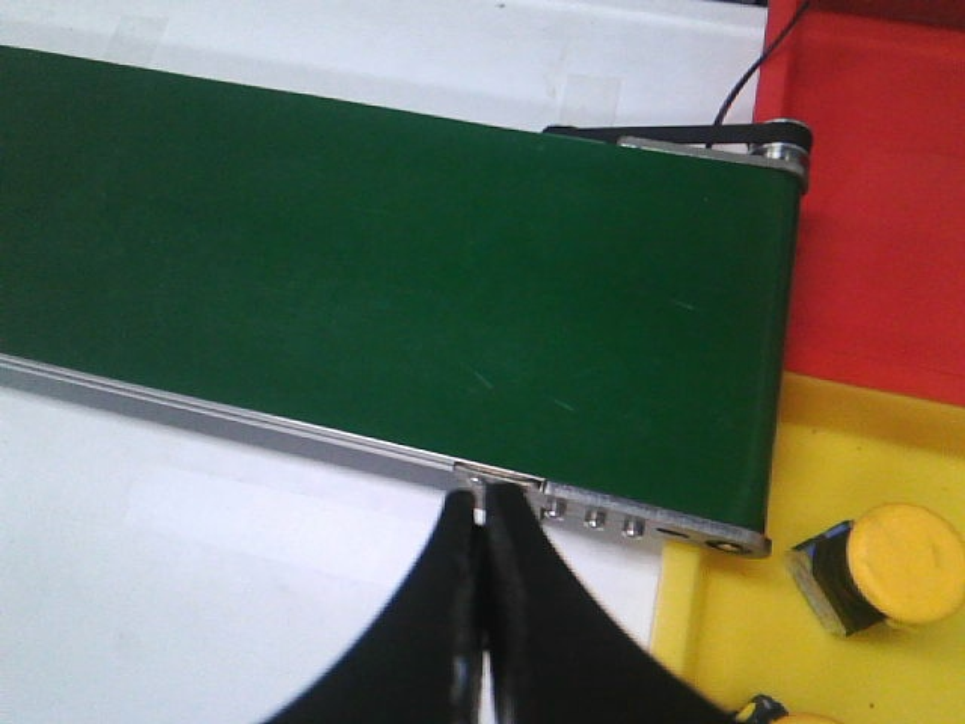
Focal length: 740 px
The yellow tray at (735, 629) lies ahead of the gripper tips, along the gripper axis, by 15 centimeters.
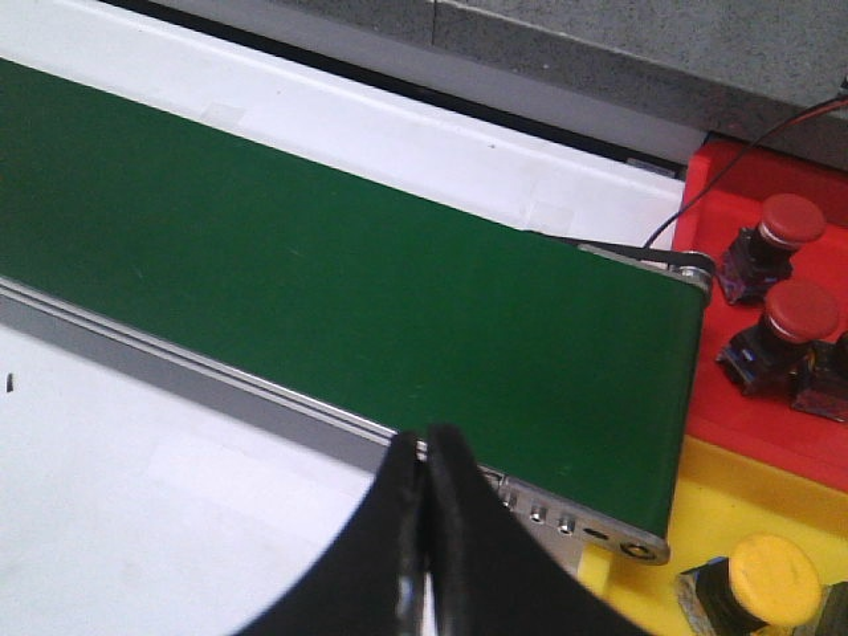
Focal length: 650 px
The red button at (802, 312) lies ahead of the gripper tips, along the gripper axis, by 24 centimeters.
